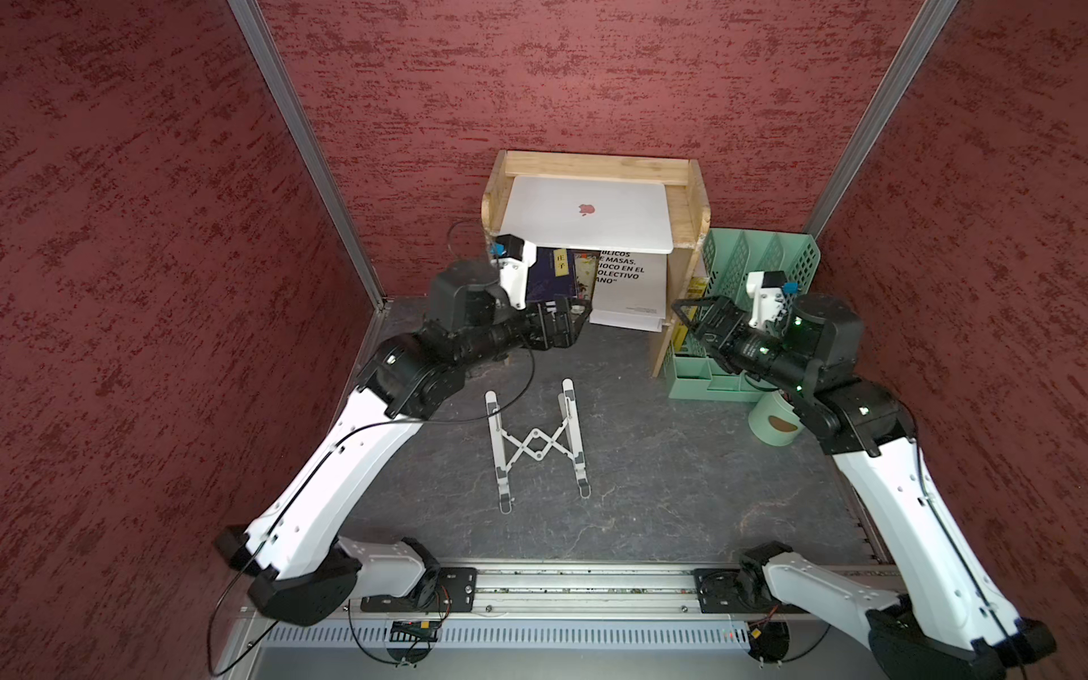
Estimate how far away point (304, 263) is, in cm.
90.9
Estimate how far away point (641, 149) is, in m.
0.913
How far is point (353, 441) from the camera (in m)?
0.392
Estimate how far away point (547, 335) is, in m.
0.509
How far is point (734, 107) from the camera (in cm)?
84.8
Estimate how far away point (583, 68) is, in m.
0.788
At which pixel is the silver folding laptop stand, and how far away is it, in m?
(537, 443), 0.880 m
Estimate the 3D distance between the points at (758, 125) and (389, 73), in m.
0.765
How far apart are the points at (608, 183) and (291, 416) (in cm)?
82.2
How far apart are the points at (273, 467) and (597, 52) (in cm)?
102.0
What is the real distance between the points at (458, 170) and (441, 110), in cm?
13.3
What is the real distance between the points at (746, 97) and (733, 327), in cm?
57.9
